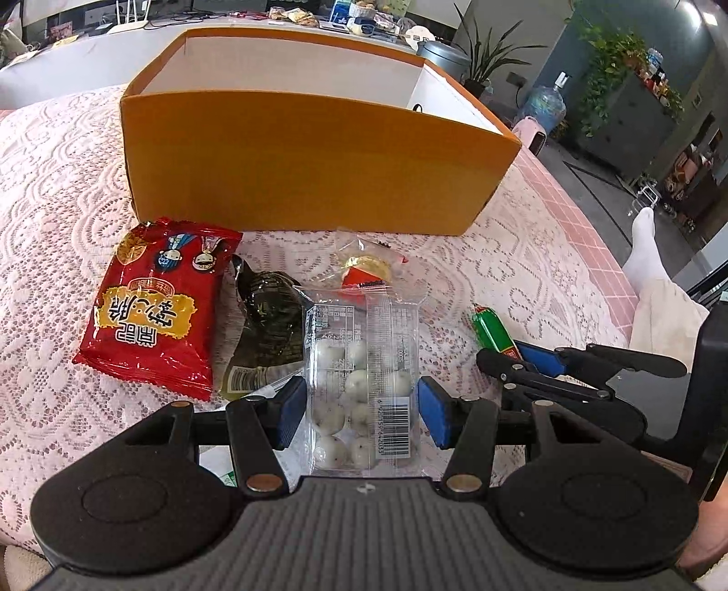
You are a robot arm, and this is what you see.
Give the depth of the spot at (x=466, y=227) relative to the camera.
310 millimeters

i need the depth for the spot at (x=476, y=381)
235 millimeters

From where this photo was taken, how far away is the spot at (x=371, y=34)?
1291 millimeters

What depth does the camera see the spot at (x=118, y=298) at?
162 millimeters

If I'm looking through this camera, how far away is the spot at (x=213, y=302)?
185 millimeters

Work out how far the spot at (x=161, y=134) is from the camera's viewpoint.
158 millimeters

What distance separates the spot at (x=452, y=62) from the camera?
1260 millimeters

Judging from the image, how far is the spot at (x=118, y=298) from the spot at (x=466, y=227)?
292 millimeters

